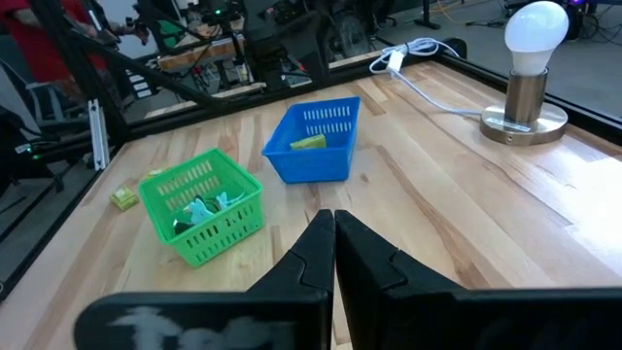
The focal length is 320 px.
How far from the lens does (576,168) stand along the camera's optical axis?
13.13 inches

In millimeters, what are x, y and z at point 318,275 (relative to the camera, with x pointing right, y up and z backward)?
(2, -20, -63)

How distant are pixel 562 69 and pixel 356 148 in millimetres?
2652

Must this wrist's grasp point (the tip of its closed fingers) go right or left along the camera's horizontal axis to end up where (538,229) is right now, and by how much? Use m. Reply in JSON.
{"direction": "right", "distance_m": 0.196}

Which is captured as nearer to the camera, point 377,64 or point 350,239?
point 350,239

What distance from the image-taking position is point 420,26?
3573 millimetres

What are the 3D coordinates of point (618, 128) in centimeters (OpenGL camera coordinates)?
(34.8, 5.3, -35.3)

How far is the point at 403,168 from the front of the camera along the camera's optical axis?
403mm

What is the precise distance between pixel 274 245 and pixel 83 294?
217mm

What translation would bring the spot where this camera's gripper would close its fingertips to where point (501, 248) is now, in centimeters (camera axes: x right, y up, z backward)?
(15.8, -4.5, -16.7)

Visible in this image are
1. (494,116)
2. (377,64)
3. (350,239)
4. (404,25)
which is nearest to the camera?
(350,239)

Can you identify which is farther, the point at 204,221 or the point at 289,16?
the point at 289,16

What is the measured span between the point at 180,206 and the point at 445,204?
33.7 cm

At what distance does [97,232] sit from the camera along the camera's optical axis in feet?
1.428

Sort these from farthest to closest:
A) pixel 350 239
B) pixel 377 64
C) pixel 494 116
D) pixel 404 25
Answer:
pixel 404 25, pixel 377 64, pixel 494 116, pixel 350 239

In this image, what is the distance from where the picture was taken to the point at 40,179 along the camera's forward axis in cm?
300.2

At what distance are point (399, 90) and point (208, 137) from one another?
0.388m

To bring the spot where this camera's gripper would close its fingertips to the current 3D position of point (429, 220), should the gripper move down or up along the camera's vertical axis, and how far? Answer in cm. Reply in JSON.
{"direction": "down", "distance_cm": 2.6}

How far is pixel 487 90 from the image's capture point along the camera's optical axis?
0.528 meters

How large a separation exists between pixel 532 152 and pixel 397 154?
15.6 centimetres

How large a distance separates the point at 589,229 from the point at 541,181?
0.072 metres

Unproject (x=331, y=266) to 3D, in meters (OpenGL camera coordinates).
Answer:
(0.005, -0.019, -0.067)

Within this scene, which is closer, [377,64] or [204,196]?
[204,196]

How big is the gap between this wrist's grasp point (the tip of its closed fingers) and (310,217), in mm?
259

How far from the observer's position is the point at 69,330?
1.000 feet

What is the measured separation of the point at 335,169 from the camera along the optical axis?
396 millimetres

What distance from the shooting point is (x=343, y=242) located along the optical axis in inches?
3.42
